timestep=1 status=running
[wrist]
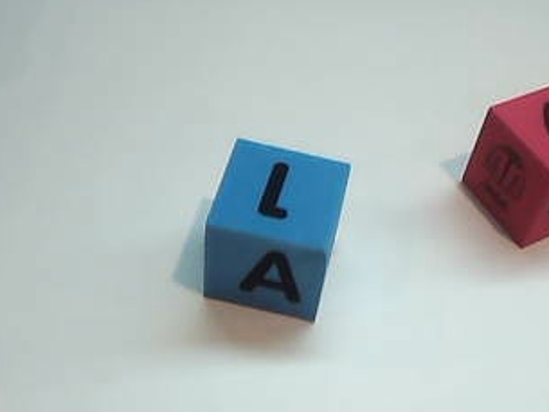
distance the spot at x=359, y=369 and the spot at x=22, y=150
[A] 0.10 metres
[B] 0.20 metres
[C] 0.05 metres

[B] 0.20 metres

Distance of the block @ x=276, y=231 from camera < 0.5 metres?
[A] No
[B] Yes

[B] Yes

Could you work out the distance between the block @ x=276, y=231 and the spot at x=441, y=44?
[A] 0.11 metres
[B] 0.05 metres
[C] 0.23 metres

[C] 0.23 metres

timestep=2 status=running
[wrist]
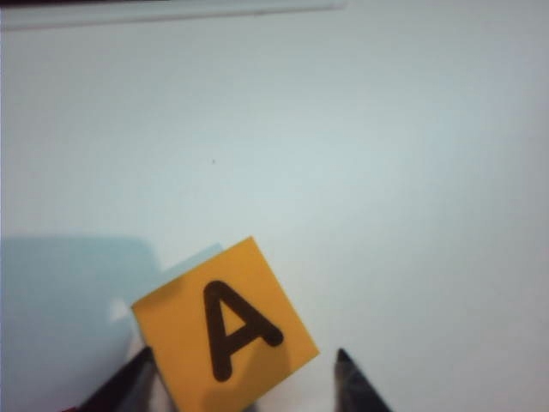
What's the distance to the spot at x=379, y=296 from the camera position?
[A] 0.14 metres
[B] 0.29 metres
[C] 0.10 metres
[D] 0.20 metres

[D] 0.20 metres

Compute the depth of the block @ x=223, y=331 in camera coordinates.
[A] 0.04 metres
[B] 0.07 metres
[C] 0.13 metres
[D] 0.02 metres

[C] 0.13 metres

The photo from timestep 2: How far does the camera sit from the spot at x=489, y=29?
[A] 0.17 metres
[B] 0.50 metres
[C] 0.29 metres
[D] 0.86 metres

[C] 0.29 metres

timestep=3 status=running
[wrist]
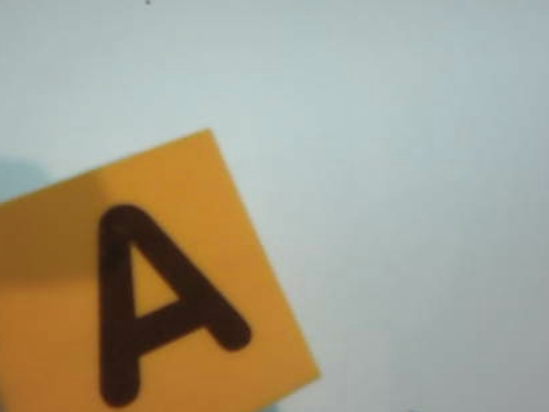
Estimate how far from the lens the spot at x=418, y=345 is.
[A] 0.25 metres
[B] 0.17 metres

[B] 0.17 metres

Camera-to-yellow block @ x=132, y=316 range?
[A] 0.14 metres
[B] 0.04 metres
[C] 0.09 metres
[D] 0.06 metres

[C] 0.09 metres

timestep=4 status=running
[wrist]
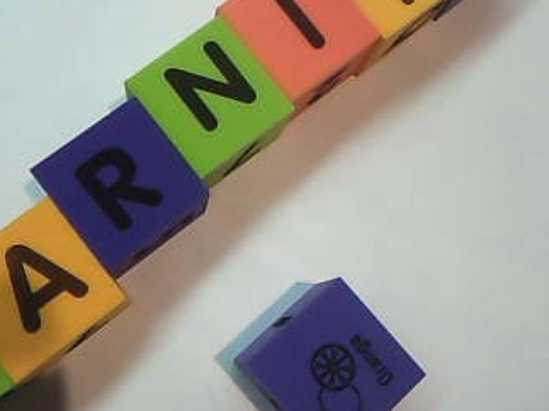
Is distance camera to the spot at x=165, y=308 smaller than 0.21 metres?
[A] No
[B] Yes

[A] No

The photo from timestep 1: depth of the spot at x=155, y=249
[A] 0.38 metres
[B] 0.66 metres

[A] 0.38 metres

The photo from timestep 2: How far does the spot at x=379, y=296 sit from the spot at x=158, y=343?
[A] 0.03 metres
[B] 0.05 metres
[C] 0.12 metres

[C] 0.12 metres

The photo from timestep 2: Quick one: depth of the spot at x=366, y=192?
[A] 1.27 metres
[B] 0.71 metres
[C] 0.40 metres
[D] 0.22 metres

[D] 0.22 metres

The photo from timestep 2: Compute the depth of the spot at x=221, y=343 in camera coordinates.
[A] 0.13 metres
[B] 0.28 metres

[A] 0.13 metres

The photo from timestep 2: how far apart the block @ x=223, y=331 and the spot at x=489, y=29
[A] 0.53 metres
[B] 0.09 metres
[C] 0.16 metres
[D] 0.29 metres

[D] 0.29 metres

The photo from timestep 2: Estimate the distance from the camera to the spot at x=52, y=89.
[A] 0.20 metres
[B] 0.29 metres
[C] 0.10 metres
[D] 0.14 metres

[A] 0.20 metres

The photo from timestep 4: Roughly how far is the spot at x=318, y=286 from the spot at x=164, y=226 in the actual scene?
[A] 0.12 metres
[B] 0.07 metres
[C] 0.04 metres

[B] 0.07 metres

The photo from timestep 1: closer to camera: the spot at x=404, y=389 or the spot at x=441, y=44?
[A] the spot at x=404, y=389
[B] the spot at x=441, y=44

[A] the spot at x=404, y=389

